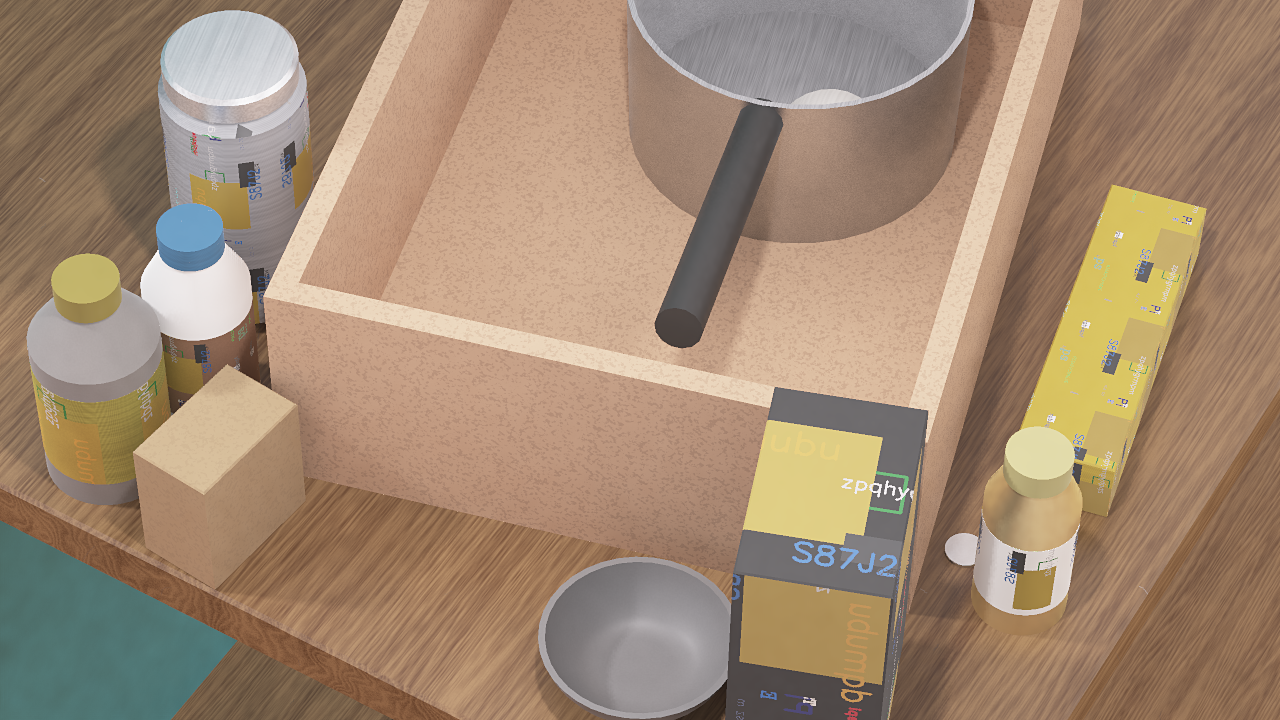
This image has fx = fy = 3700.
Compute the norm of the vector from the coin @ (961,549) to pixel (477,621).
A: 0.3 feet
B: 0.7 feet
B
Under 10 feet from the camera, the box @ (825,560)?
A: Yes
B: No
A
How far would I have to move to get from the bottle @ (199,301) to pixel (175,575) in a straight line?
0.4 feet
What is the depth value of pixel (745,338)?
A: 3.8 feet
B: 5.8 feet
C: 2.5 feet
B
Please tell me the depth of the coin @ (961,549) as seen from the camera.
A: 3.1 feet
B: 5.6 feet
B
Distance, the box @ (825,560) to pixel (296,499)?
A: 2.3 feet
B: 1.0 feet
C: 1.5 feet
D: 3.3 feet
B
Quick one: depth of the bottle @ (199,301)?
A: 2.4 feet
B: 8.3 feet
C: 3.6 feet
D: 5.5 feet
D
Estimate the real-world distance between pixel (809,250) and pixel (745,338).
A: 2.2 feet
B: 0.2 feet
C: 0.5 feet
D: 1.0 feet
B
